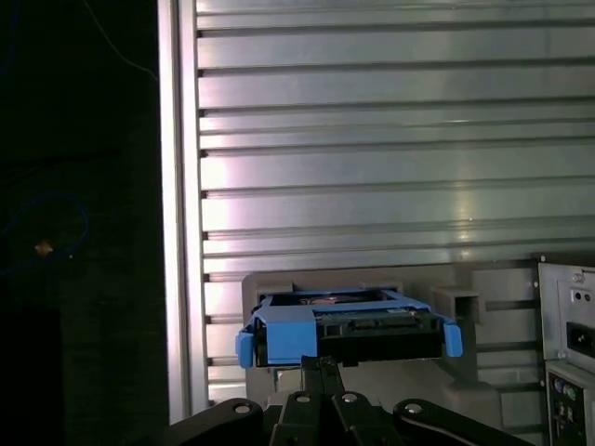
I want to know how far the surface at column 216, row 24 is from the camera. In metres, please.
0.360 metres.
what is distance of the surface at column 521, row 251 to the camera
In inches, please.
14.1 inches.
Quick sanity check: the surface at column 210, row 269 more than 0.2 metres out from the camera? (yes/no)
Yes.
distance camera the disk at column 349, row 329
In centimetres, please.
19.8 centimetres.
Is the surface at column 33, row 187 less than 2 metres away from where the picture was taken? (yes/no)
Yes.
